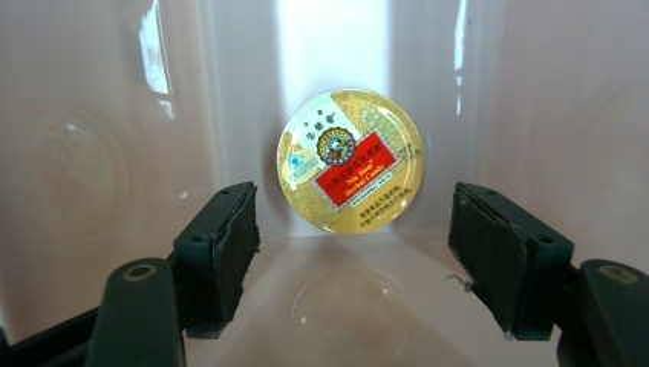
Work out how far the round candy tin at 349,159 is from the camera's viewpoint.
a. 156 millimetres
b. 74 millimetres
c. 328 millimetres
a

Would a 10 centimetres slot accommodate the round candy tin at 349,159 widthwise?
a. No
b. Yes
b

